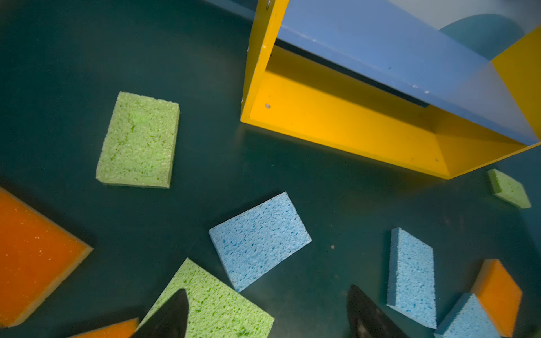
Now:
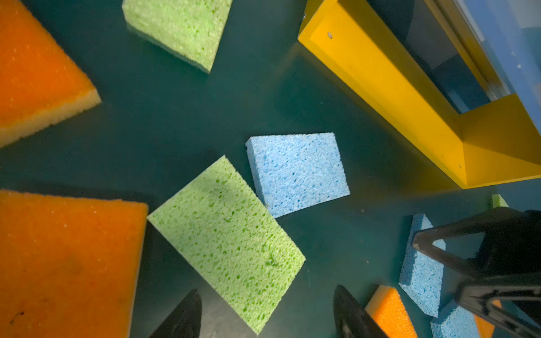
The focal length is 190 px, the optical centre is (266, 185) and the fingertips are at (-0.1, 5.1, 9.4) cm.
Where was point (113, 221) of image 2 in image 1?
out of view
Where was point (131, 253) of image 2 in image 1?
out of view
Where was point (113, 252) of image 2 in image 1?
out of view
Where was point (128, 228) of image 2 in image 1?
out of view
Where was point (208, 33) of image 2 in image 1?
[160, 164]
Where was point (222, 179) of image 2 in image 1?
[188, 279]
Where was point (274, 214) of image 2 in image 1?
[241, 287]
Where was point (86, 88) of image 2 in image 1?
[81, 249]
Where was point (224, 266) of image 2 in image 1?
out of view
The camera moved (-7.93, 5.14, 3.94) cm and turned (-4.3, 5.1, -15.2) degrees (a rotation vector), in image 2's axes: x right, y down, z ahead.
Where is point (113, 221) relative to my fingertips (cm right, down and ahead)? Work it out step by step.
In image 1: out of view, so can't triangulate
Depth ≈ 11.6 cm
Right of the camera ≈ -9.3 cm
Down from the camera ≈ 2.0 cm
Offset = (right, down, depth) − fingertips = (-9.3, 2.0, 11.6) − (-0.1, 5.1, 9.4) = (-9.2, -3.1, 2.2) cm
Would the fingertips close on that exact spot? no
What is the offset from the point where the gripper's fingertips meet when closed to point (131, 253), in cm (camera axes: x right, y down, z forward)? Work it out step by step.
In image 1: out of view, so can't triangulate
Depth ≈ 11.8 cm
Right of the camera ≈ -8.4 cm
Down from the camera ≈ 3.9 cm
Offset = (right, down, depth) − fingertips = (-8.4, 3.9, 11.8) − (-0.1, 5.1, 9.4) = (-8.3, -1.2, 2.4) cm
Would the fingertips close on that exact spot? no
